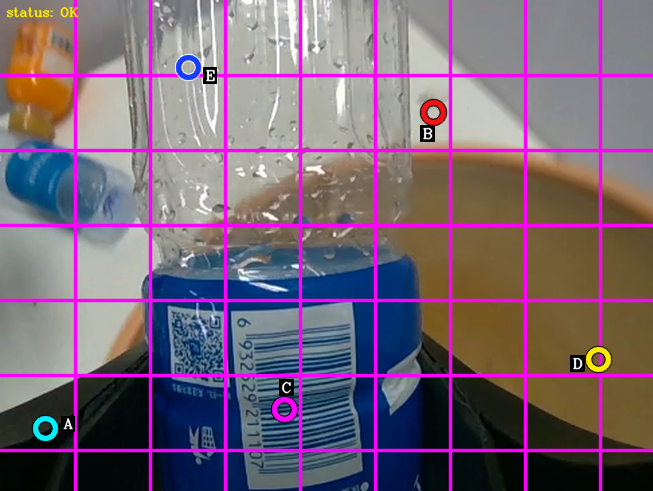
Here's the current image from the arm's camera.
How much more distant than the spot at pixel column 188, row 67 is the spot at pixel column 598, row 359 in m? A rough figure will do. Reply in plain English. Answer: The gap is 0.12m.
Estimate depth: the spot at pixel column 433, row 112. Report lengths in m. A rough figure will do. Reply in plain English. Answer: The camera is 0.55m from the spot at pixel column 433, row 112.
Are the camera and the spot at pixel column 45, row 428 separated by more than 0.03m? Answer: Yes
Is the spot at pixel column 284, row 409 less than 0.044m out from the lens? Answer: No
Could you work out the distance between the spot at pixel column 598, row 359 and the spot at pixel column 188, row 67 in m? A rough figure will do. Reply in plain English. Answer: It comes to 0.22m.
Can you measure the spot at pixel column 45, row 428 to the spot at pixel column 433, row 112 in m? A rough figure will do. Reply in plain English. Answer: Approximately 0.52m.
